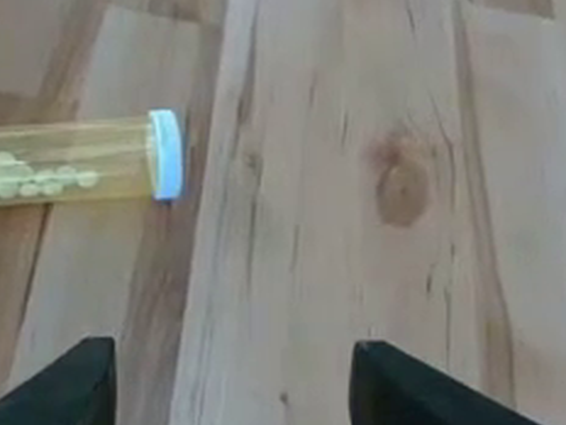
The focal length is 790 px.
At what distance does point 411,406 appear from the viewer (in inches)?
3.46

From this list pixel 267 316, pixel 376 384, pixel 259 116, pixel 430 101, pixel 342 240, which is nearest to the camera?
pixel 376 384

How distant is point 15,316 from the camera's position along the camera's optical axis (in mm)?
215

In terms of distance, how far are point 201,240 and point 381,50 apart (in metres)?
0.11

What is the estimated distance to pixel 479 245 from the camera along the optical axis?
0.27 meters

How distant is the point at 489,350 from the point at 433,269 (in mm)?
30

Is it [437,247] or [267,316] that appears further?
[437,247]

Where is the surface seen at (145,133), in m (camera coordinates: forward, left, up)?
(0.238, 0.042, 0.024)

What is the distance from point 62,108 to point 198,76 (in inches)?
1.98

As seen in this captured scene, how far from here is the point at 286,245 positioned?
0.25 meters

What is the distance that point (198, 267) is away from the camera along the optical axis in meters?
0.24

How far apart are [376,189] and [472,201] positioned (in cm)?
3.3

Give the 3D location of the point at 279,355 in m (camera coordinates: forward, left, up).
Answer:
(0.229, 0.002, -0.041)

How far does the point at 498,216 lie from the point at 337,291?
6.8 cm

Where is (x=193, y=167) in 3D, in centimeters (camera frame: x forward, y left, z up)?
(25.8, 3.0, 1.5)

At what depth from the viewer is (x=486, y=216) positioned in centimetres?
27.6

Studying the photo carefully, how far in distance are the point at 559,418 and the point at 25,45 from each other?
210mm

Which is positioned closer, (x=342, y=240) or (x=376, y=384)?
(x=376, y=384)

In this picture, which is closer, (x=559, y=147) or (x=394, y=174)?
(x=394, y=174)

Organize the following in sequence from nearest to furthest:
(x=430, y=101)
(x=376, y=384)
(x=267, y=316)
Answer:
(x=376, y=384) → (x=267, y=316) → (x=430, y=101)

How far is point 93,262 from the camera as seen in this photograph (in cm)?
23.0

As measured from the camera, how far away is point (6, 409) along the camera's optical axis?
0.252 ft

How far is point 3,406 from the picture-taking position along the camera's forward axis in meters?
0.08
